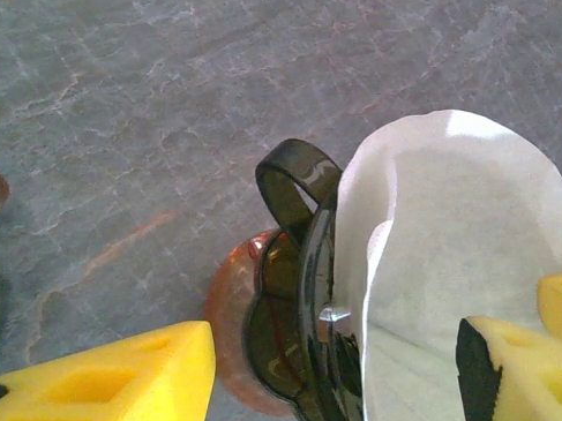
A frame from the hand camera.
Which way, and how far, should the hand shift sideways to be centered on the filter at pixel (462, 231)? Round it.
Right 4 centimeters
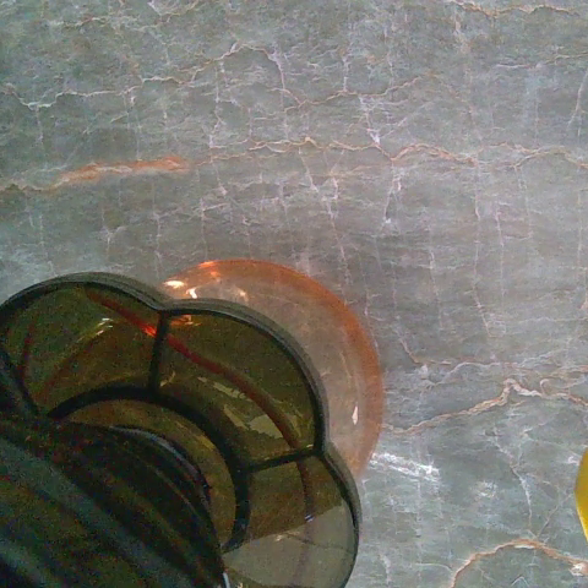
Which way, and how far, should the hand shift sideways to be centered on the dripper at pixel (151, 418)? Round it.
Left 5 centimeters
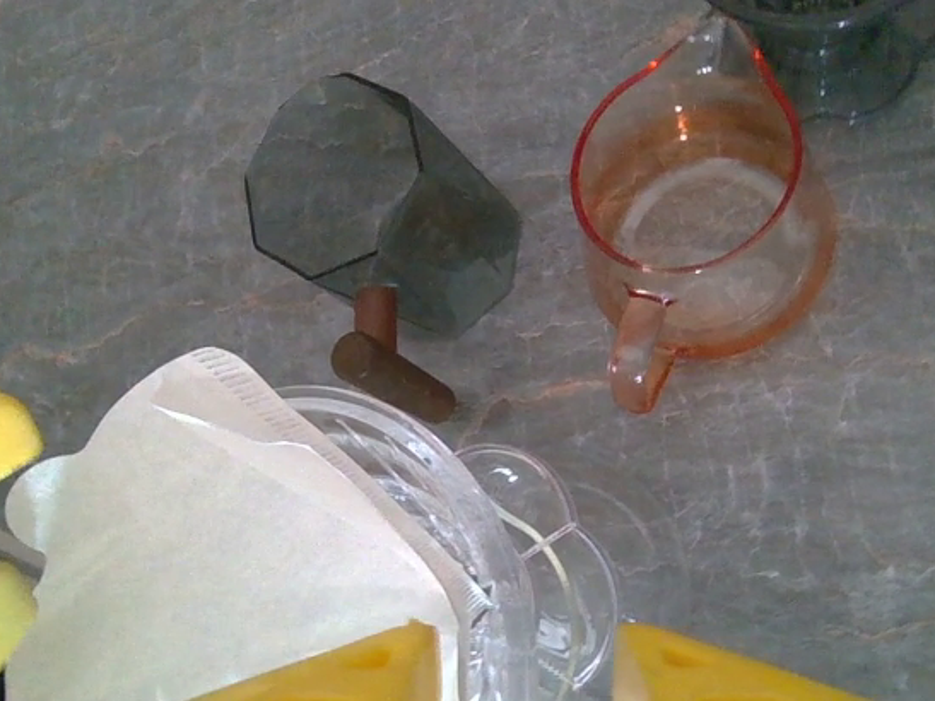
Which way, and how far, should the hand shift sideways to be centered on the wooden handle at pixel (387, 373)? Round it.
Left 5 centimeters
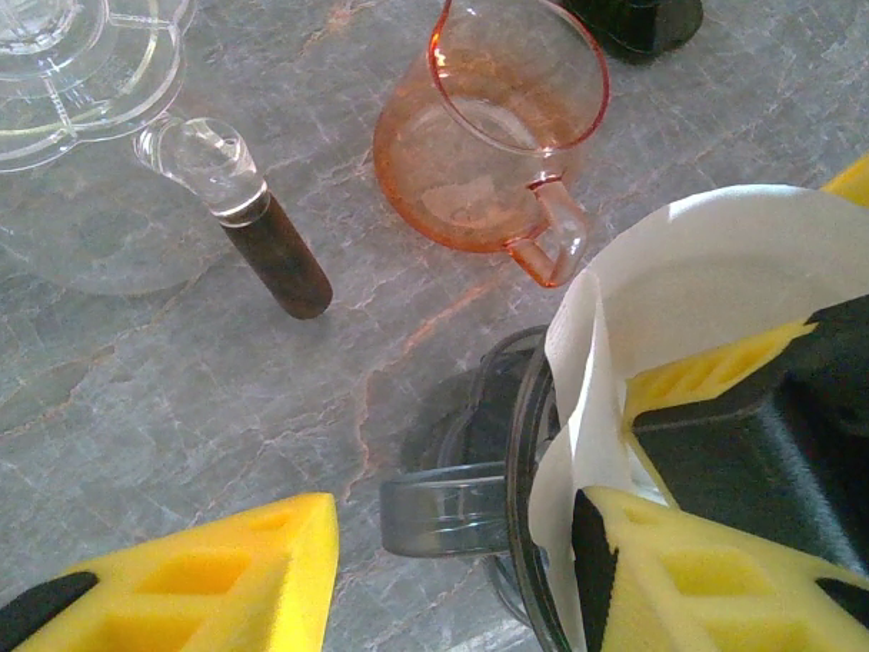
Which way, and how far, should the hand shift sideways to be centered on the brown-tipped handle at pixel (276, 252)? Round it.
Left 6 centimeters
